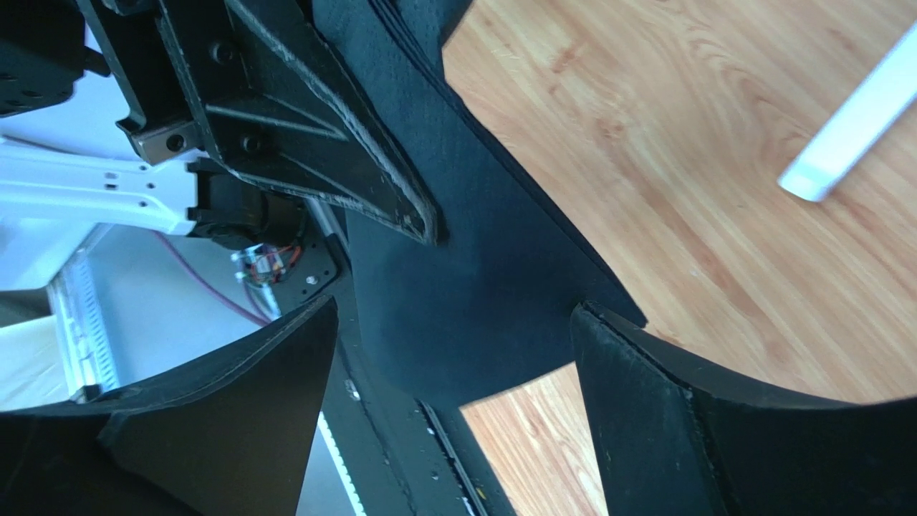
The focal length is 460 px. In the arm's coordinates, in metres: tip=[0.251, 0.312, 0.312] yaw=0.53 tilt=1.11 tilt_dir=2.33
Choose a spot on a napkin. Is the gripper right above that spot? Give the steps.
Napkin: pixel (474, 290)
Spot straight below the gripper: (454, 309)
Error right in the picture ≈ 0.009 m
Error up in the picture ≈ 0.005 m
Picture right, in the arm's axes = (cos(yaw), sin(yaw)) = (cos(0.53), sin(0.53)) = (0.863, 0.506)
Picture up, in the arm's axes = (-sin(yaw), cos(yaw)) = (-0.506, 0.863)
Move = error right × picture right + error up × picture up = 0.009 × (0.863, 0.506) + 0.005 × (-0.506, 0.863) = (0.005, 0.009) m
New position = tip + move = (0.251, 0.312) + (0.005, 0.009) = (0.256, 0.321) m
Distance to move = √(0.005² + 0.009²) = 0.010 m
Lined up (within 0.02 m)? 0.010 < 0.02, so yes
